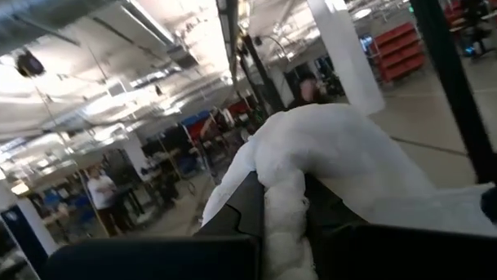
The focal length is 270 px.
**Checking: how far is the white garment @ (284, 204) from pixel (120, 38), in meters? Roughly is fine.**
roughly 5.0 meters

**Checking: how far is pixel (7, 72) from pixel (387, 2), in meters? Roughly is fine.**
roughly 6.6 meters

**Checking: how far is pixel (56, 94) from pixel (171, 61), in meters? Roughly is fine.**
roughly 2.2 meters

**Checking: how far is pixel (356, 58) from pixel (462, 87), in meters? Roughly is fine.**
roughly 4.4 meters

